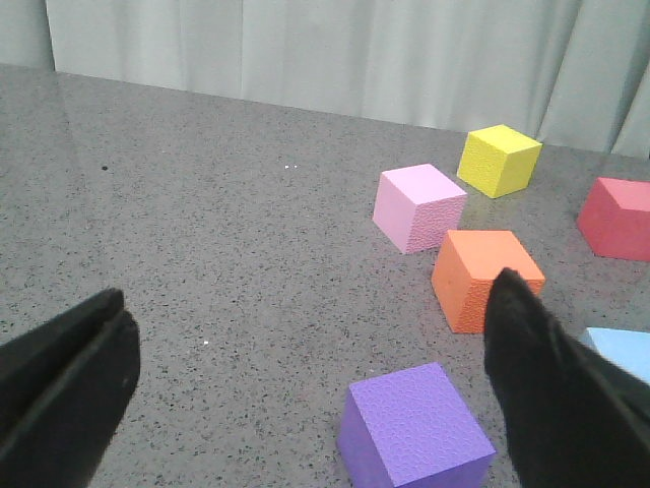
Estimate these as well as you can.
**Find a purple cube and give the pixel. Format: JSON**
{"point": [414, 427]}

**Which is closer to where the photo was taken from, the light blue block or the surface at column 435, row 344? Format: JSON**
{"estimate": "light blue block"}

